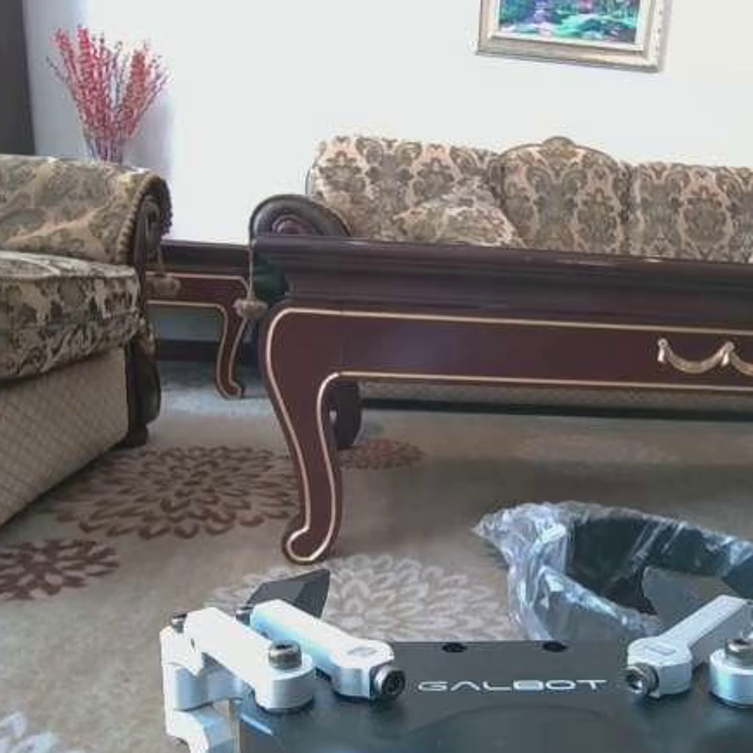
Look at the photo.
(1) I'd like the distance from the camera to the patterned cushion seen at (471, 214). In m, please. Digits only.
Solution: 2.545
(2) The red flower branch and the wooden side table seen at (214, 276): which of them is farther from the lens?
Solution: red flower branch
